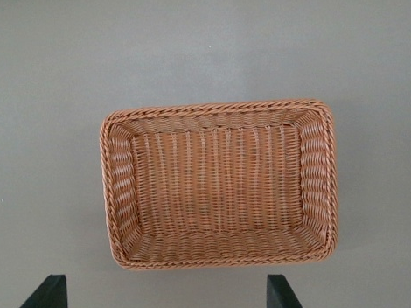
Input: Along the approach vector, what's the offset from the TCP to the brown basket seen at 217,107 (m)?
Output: 0.331 metres
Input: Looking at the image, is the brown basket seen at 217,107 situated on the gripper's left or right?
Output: Right
